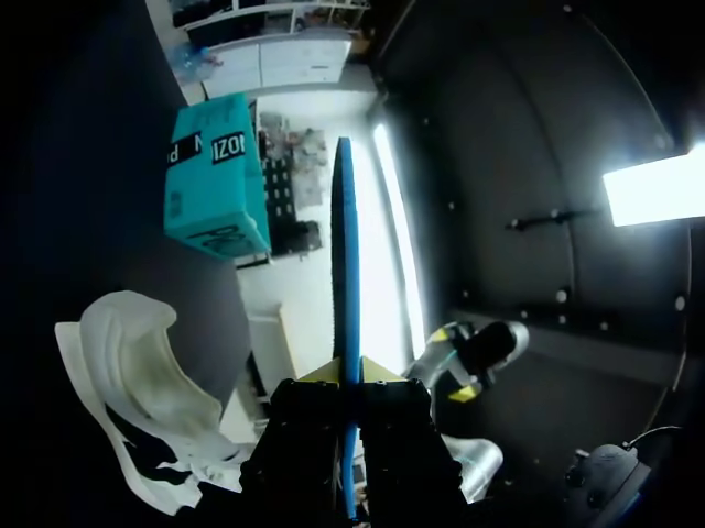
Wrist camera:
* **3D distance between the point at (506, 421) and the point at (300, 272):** 3.7 m.
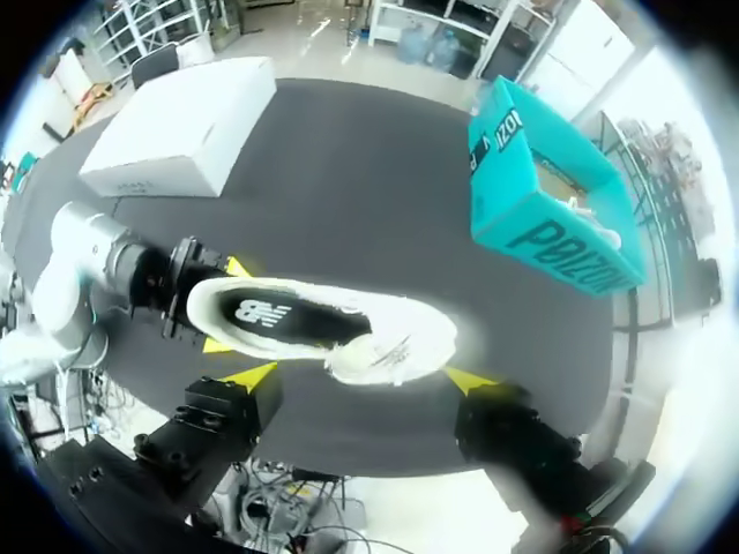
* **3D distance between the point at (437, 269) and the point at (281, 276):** 0.2 m.
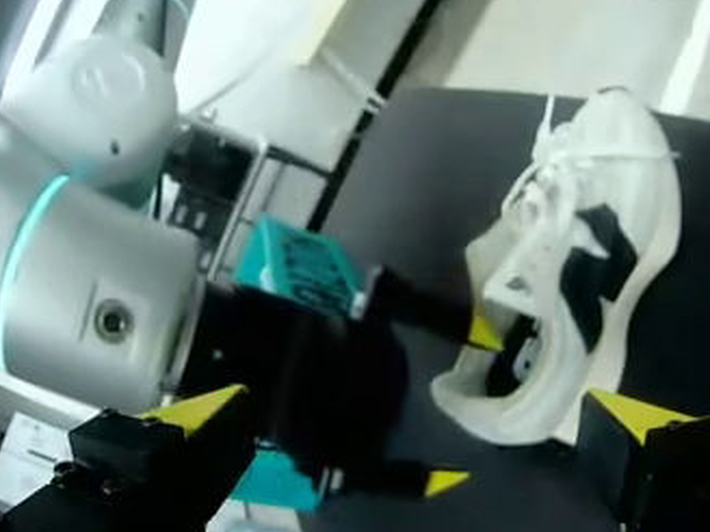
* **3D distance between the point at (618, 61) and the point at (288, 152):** 2.2 m.
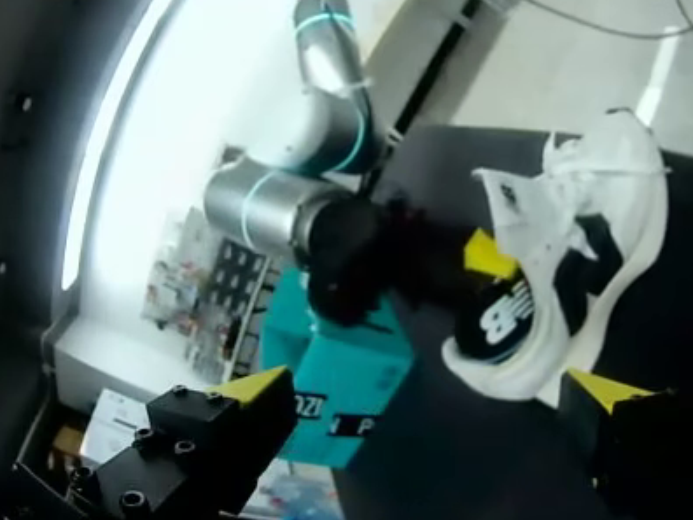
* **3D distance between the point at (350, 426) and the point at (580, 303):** 0.4 m.
